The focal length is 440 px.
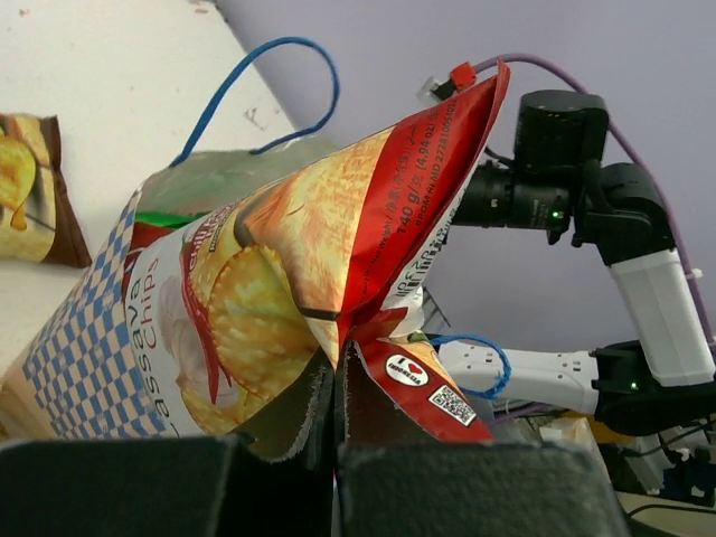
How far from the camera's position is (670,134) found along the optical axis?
643 mm

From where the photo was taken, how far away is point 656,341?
0.440 m

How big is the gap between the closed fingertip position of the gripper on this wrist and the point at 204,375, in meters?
0.048

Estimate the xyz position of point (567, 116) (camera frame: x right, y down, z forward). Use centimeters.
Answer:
(15.9, -12.2, 34.1)

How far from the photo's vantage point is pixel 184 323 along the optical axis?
0.152 m

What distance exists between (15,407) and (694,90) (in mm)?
871

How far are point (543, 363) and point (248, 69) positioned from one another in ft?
2.427

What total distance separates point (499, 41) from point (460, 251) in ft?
1.218

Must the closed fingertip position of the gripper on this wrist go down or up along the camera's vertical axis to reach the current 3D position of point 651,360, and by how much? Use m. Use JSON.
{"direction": "down", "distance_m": 0.069}

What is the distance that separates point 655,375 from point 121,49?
2.720ft

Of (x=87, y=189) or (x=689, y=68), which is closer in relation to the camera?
(x=87, y=189)

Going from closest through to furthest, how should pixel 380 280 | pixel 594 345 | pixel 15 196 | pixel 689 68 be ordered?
1. pixel 380 280
2. pixel 15 196
3. pixel 689 68
4. pixel 594 345

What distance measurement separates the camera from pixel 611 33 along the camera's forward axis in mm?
632

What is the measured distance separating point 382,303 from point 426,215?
2.8 cm

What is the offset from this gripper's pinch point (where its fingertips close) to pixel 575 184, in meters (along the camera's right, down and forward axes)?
(0.190, -0.101, 0.226)

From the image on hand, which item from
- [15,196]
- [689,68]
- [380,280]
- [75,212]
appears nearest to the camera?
[380,280]

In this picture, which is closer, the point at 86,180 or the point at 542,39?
the point at 86,180

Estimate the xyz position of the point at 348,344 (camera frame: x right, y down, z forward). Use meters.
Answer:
(-0.005, 0.020, 0.122)

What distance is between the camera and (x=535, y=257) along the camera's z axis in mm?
801

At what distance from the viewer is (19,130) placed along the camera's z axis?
41.9 cm

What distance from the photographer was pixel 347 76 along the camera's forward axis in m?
0.842

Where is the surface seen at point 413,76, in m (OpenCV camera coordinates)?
(0.087, -0.354, 0.787)

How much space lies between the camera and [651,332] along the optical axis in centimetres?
43.6

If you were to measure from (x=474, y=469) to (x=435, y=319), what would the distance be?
0.883 meters

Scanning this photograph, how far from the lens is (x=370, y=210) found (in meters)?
0.120

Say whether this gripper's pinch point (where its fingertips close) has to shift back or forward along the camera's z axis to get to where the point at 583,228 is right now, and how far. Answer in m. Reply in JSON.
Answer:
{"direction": "forward", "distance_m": 0.222}

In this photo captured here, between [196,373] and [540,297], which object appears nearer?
[196,373]
